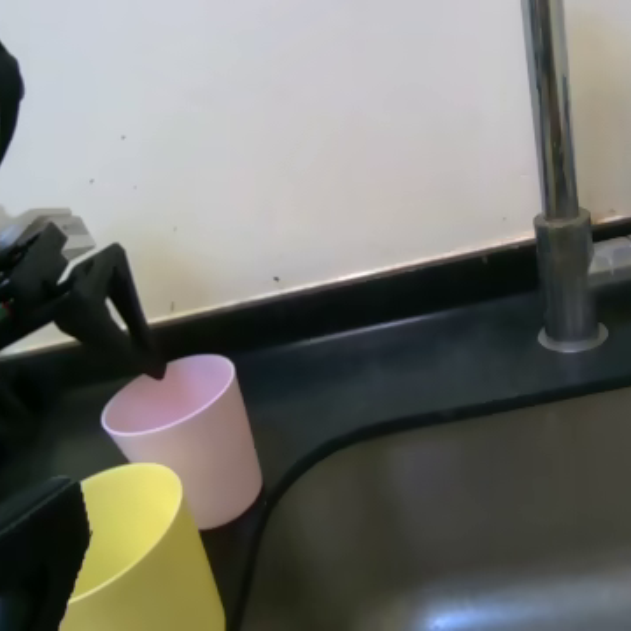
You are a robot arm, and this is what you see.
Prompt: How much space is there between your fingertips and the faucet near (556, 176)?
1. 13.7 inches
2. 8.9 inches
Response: 1.

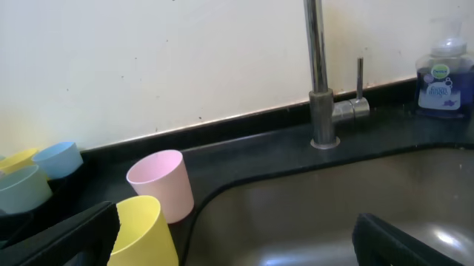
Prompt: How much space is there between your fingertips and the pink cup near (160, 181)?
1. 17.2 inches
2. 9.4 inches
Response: 2.

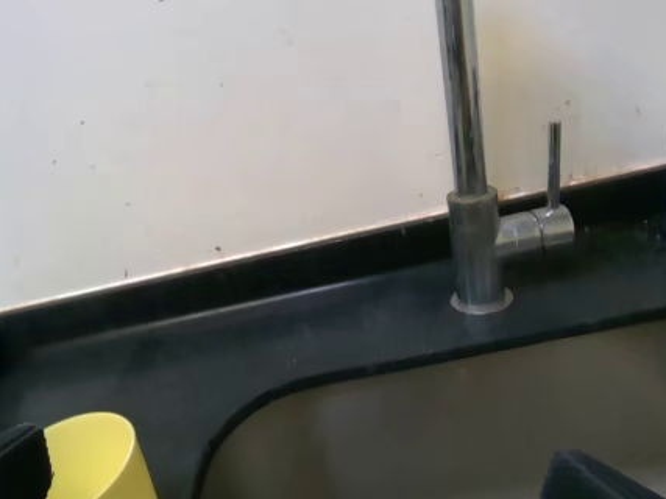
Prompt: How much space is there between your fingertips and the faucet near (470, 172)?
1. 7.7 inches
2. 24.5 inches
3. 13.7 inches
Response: 3.

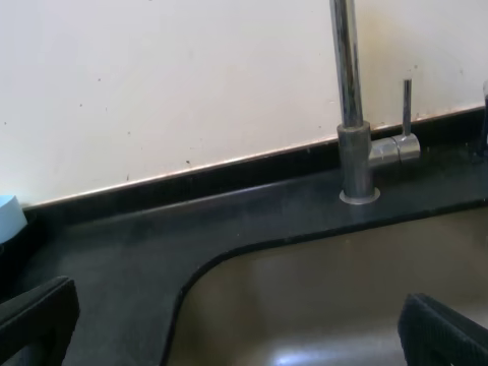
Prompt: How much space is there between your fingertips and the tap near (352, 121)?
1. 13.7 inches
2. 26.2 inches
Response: 1.

